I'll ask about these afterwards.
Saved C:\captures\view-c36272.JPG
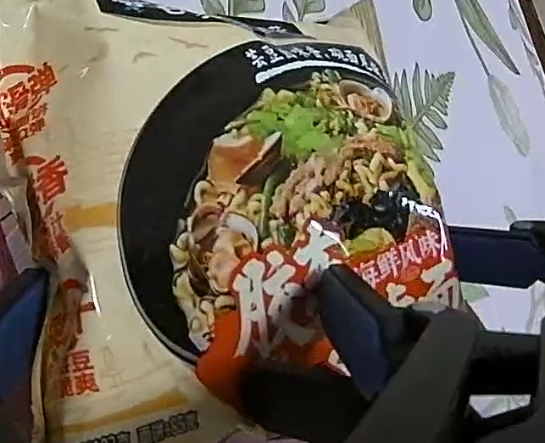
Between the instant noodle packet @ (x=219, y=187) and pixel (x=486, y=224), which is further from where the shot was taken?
pixel (x=486, y=224)
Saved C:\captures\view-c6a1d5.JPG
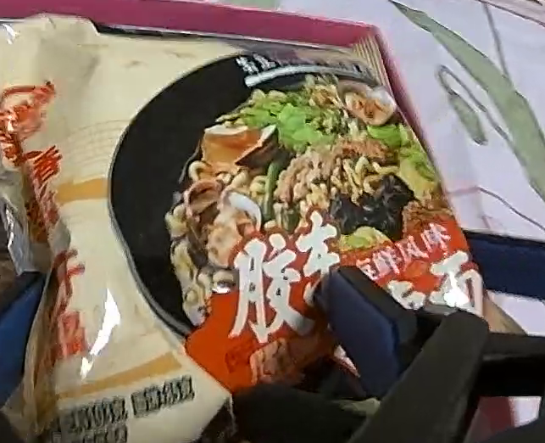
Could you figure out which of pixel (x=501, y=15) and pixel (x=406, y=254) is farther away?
pixel (x=501, y=15)
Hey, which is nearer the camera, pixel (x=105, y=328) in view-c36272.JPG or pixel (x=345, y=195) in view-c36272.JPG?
pixel (x=105, y=328) in view-c36272.JPG
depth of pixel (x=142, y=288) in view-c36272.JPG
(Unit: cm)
13.0 centimetres
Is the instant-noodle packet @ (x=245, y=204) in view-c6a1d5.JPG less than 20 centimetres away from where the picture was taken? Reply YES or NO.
YES
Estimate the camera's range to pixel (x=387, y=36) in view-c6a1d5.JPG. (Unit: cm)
41.3 centimetres
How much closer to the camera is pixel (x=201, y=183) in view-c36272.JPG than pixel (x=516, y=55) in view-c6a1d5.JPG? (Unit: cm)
32.0 centimetres
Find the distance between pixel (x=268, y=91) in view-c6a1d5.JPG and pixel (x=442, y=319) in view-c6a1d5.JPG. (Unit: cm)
8.1 centimetres
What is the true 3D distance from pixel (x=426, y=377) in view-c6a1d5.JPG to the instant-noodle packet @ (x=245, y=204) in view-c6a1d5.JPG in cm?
7.3 centimetres
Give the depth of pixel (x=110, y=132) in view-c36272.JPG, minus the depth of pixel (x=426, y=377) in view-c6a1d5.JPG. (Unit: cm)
5.0 centimetres
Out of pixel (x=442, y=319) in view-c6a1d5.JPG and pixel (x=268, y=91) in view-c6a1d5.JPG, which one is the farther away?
pixel (x=268, y=91) in view-c6a1d5.JPG
